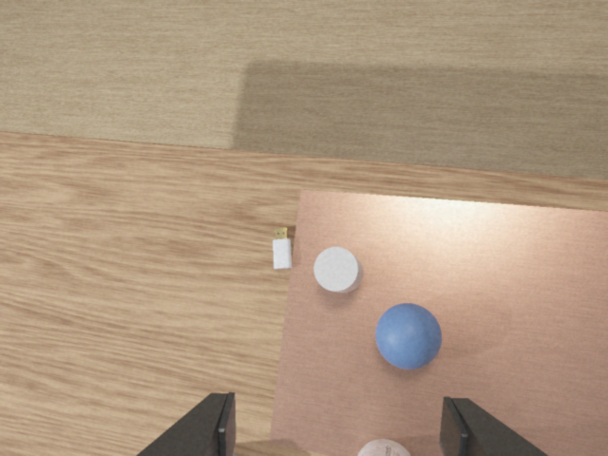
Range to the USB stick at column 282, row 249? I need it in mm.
~481 mm
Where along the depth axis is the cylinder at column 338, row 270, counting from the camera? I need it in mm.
~425 mm
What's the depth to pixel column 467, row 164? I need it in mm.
~1278 mm
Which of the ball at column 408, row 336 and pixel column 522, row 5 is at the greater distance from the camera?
pixel column 522, row 5
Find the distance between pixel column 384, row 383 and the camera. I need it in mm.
~447 mm
